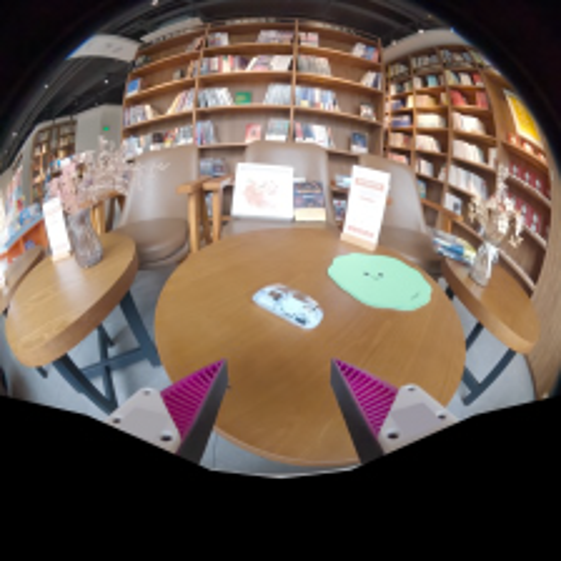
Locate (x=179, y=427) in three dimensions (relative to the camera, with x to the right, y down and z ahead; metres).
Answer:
(-0.044, 0.064, 0.070)

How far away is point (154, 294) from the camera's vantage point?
3.863ft

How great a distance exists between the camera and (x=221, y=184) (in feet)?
2.66

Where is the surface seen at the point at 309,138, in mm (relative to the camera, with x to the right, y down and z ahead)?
(256, -1255, 1656)

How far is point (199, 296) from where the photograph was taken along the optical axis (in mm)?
361

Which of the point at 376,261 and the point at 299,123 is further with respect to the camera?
the point at 299,123

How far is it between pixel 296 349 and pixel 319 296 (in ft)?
0.42

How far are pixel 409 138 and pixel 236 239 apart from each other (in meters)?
3.57

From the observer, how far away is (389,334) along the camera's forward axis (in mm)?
310

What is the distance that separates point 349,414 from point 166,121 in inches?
100.78

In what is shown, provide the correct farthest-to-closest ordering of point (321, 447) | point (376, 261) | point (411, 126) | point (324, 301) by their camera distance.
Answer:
1. point (411, 126)
2. point (376, 261)
3. point (324, 301)
4. point (321, 447)

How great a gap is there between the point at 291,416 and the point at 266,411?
0.03 m

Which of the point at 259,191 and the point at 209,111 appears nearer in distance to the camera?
the point at 259,191

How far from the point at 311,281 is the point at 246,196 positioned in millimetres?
750

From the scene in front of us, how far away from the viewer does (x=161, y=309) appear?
12.85 inches

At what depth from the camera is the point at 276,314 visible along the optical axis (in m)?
0.34

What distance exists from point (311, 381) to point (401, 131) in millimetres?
4012

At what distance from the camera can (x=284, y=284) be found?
0.41m

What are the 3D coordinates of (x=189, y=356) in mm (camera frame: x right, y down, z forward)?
(-120, 101, 258)

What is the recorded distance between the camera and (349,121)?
1732mm

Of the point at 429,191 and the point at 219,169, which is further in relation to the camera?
the point at 429,191

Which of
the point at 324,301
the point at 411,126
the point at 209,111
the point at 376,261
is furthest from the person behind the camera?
the point at 411,126

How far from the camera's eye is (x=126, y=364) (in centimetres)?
67.4
